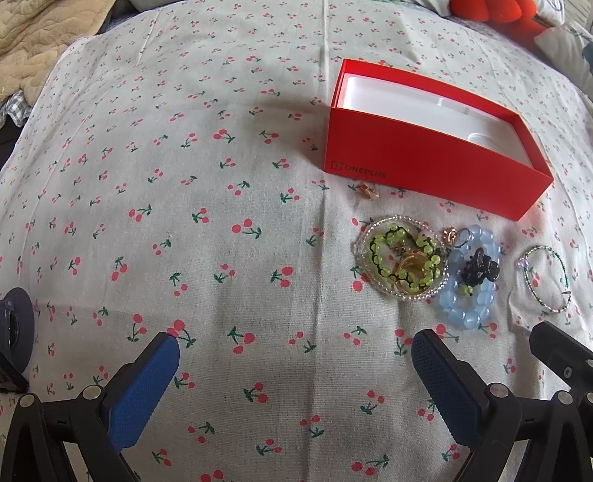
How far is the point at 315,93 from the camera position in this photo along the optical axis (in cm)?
24.1

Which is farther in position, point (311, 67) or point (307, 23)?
point (307, 23)

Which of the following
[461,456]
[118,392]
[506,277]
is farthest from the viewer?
[506,277]

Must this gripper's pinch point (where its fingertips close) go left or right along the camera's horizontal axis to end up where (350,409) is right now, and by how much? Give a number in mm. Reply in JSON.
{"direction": "right", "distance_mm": 28}

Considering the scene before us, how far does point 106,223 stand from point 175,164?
73 millimetres

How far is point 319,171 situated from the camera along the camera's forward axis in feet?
0.64

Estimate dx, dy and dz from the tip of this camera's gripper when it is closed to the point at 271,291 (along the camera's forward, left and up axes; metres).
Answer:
(0.024, 0.014, 0.011)

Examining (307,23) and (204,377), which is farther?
(307,23)

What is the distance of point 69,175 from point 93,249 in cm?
11.8

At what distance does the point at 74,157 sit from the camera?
212 mm

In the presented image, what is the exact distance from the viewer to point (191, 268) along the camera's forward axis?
0.526 feet

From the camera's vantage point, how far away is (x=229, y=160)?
0.20 m

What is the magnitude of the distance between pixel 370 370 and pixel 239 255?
101 mm

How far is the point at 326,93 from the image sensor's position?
24.3cm

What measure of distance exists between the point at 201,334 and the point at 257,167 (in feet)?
0.40

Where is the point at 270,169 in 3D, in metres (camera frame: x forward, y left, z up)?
(0.192, 0.019, 0.058)

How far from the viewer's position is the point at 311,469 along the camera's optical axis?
0.342 feet

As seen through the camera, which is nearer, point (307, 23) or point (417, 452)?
point (417, 452)

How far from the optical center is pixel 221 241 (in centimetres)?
16.9

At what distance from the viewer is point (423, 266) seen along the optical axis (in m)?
0.15

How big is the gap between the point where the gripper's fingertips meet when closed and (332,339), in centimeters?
2.6

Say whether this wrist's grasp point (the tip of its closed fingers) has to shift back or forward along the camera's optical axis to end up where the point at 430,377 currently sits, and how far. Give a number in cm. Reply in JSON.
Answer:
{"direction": "back", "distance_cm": 4.4}

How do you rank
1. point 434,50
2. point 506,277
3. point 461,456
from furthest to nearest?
point 434,50 → point 506,277 → point 461,456

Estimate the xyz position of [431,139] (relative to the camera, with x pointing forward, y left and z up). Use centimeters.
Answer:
(14.9, -8.6, 7.0)

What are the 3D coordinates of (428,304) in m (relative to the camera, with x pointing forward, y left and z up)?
(0.154, -0.082, -0.034)

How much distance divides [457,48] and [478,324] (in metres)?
0.45

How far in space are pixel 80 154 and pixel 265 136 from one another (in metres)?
0.21
